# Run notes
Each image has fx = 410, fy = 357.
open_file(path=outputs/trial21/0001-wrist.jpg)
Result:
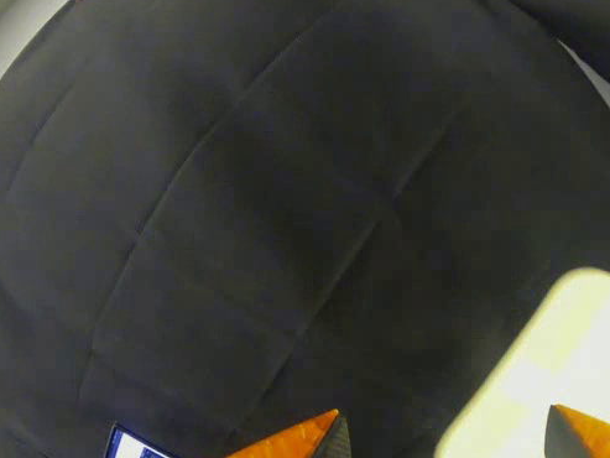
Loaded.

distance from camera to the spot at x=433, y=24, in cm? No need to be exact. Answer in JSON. {"answer_cm": 73}
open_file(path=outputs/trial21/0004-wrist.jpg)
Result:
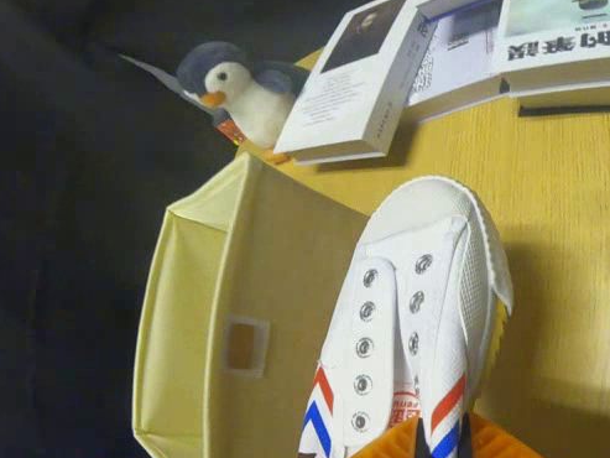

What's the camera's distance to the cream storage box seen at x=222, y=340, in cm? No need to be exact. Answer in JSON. {"answer_cm": 23}
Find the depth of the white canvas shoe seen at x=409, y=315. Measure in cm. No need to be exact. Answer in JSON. {"answer_cm": 14}
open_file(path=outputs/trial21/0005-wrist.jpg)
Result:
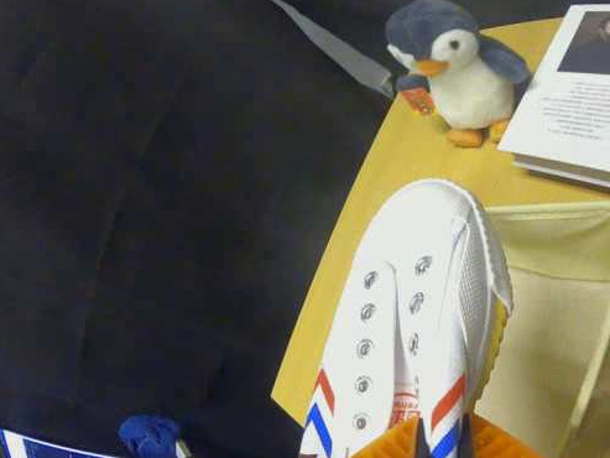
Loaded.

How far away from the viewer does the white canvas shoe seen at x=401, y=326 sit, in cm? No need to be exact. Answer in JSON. {"answer_cm": 14}
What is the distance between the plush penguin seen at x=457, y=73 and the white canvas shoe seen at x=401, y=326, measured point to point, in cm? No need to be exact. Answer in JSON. {"answer_cm": 39}
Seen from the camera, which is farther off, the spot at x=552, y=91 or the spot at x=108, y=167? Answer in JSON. {"answer": "spot at x=108, y=167"}
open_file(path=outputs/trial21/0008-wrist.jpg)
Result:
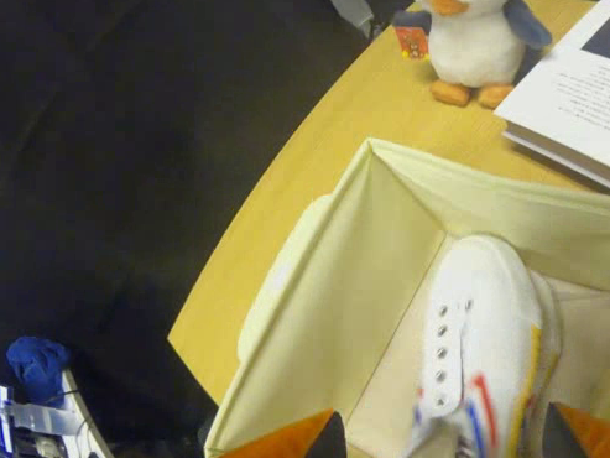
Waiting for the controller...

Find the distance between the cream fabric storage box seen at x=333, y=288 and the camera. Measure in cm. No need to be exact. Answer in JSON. {"answer_cm": 27}
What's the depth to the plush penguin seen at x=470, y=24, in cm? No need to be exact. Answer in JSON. {"answer_cm": 33}
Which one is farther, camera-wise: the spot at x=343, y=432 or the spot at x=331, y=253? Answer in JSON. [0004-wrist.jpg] {"answer": "spot at x=331, y=253"}
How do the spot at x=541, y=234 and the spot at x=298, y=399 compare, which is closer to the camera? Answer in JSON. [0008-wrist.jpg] {"answer": "spot at x=541, y=234"}
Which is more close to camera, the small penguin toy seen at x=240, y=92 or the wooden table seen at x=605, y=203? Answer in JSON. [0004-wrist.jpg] {"answer": "wooden table"}
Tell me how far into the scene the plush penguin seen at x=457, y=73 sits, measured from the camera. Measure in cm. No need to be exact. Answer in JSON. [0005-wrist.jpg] {"answer_cm": 41}
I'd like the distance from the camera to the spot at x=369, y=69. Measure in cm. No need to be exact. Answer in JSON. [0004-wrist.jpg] {"answer_cm": 42}
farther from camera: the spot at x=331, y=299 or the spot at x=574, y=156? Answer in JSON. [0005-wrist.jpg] {"answer": "spot at x=331, y=299"}
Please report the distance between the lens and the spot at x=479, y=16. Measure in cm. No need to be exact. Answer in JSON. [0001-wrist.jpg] {"answer_cm": 73}
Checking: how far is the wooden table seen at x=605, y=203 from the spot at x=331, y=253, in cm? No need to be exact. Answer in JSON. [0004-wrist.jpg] {"answer_cm": 21}
